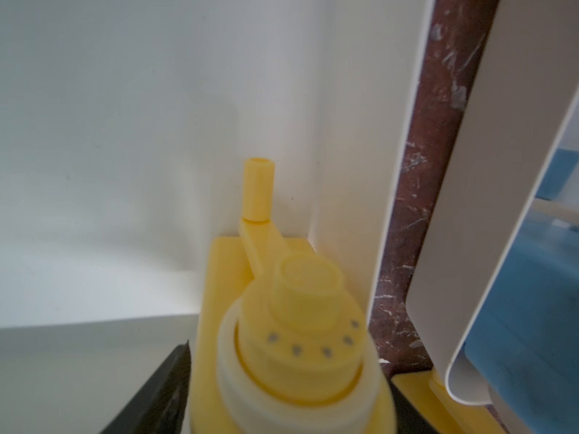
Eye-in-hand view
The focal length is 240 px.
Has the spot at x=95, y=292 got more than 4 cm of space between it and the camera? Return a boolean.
true
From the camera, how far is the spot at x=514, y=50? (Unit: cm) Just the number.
8.9
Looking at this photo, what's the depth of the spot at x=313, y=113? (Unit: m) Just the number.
0.097
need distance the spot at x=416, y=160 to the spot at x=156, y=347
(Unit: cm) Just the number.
15.6
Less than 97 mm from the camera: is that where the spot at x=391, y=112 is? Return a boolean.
true
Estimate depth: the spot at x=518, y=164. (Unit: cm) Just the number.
8.5
